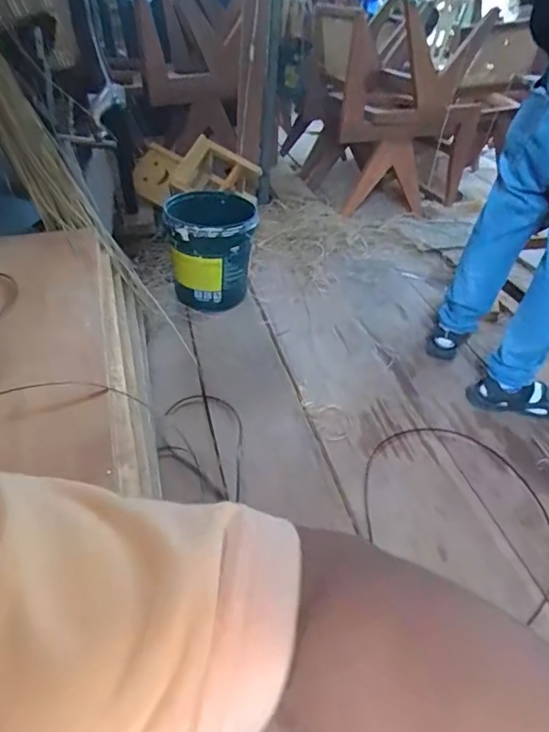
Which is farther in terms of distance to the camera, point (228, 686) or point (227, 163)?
point (227, 163)

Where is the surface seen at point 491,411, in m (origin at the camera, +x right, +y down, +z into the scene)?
(0.610, 0.127, 1.409)

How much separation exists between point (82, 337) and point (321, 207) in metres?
1.599

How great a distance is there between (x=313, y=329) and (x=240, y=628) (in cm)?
166.1

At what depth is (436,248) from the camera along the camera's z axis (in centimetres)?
221.3

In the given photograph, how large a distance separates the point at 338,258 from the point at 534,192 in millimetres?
841

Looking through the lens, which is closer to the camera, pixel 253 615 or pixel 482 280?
pixel 253 615

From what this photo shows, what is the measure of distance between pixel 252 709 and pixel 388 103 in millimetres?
2601

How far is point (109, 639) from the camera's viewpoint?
130 millimetres

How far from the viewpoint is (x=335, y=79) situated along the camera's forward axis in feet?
7.733

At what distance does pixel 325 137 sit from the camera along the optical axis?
104.63 inches

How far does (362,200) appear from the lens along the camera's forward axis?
2.441m

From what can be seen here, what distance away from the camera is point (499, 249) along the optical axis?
1385 mm

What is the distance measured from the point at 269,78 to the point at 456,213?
1121 millimetres

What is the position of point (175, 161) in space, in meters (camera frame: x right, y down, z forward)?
(-0.476, -0.982, 2.410)

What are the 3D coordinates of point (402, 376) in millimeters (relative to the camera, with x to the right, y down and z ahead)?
(388, 31, 1518)

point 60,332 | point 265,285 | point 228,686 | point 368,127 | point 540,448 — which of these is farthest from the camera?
point 368,127

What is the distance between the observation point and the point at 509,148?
1268 millimetres

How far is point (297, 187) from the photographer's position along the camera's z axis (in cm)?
261.0

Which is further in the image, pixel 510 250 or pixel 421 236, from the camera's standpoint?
pixel 421 236

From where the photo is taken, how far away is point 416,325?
5.677 feet

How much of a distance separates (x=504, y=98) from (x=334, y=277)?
3.773 ft

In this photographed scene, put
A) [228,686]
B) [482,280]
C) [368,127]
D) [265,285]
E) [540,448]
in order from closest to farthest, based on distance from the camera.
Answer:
[228,686]
[540,448]
[482,280]
[265,285]
[368,127]
